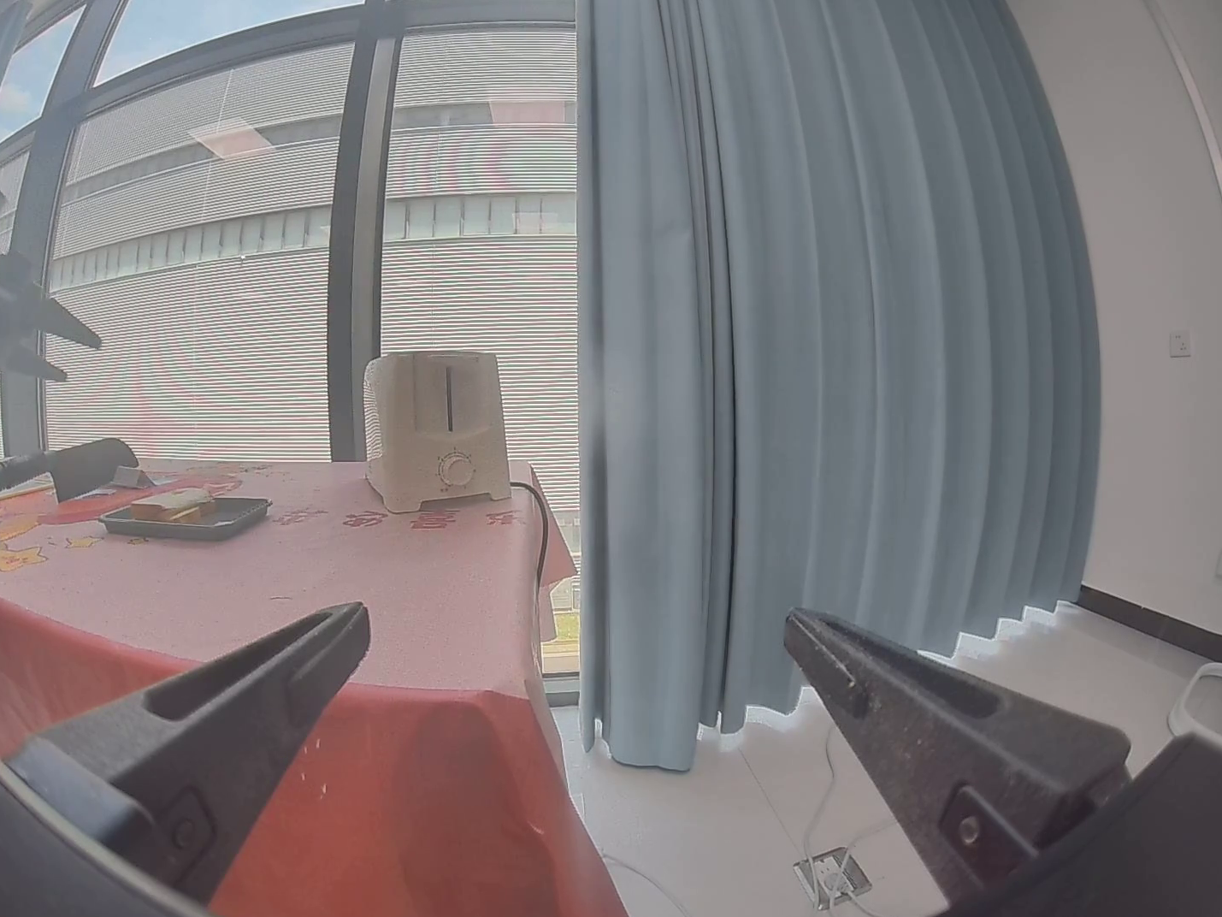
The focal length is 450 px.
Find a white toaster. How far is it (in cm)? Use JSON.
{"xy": [435, 429], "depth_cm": 44.1}
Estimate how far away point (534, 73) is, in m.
1.040
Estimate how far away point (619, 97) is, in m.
0.824
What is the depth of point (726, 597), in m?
0.935
